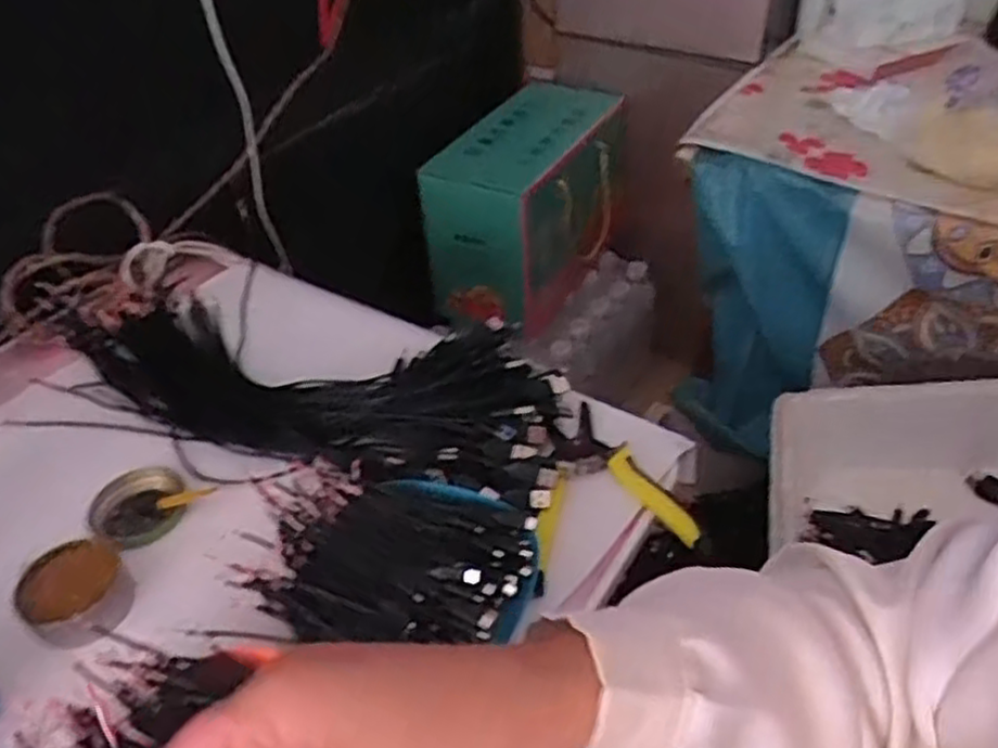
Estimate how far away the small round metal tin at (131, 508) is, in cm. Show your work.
Opposite edges: (88, 509), (186, 509)
Physical size across the view ≈ 7.1 cm
Apparent size = 186 - 88 = 98 px
Focal length ≈ 790 px
Distance = focal length · physical size / apparent size = 790 · 7.1 / 98 = 57.2 cm
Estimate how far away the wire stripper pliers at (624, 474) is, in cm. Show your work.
Opposite edges: (549, 428), (697, 545)
Physical size across the view ≈ 13.3 cm
Apparent size = √((697 - 549)² + (545 - 428)²) = 189 px
Distance = focal length · physical size / apparent size = 790 · 13.3 / 189 = 55.6 cm
